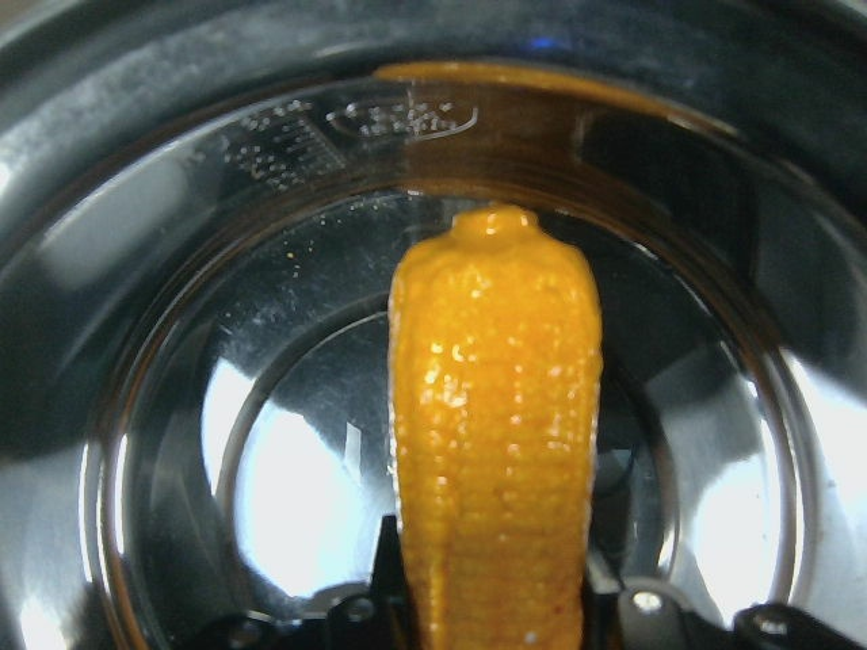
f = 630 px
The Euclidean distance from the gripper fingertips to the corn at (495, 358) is 7.2 centimetres.
